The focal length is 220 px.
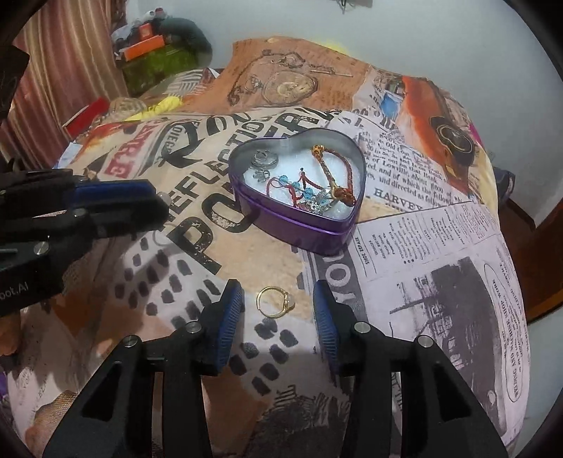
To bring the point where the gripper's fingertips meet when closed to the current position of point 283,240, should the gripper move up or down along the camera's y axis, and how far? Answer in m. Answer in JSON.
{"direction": "up", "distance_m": 0.031}

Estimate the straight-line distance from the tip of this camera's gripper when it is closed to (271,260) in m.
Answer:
0.021

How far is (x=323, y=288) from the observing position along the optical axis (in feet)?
0.351

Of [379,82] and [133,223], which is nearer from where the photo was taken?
[133,223]

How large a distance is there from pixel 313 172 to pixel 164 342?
0.133 m

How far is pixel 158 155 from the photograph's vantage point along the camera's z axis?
8.76 inches

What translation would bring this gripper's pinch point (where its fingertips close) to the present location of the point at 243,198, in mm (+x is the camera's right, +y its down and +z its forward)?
(-22, -60, 16)

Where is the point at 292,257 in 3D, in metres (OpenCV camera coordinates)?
(0.011, 0.015, 0.136)

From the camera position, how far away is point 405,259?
0.129 meters

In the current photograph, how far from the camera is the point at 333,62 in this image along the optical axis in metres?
0.448

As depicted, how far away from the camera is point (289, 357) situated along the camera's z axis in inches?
3.86

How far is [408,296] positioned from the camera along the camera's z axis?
0.113 m

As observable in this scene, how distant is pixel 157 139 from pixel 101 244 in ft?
0.529

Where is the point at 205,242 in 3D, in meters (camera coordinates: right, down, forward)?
(-0.045, 0.006, 0.140)

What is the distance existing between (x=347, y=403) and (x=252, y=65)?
622 mm

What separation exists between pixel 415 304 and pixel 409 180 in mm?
120

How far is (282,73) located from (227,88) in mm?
144

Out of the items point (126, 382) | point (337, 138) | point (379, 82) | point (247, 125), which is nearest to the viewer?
point (126, 382)

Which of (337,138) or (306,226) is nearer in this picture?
(306,226)

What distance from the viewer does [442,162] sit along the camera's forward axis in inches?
13.68

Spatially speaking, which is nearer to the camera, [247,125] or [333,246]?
[333,246]

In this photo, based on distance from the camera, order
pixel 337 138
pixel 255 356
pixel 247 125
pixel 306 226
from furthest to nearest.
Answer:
pixel 247 125 > pixel 337 138 > pixel 306 226 > pixel 255 356

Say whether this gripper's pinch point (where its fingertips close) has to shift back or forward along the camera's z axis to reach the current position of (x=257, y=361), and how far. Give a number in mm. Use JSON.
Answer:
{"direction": "back", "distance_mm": 33}

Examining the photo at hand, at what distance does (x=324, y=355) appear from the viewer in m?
0.098

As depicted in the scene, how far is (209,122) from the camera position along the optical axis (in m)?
0.252

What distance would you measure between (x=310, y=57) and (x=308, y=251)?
1.840 feet

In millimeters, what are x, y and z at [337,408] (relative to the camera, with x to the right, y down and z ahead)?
(32, 88, 79)
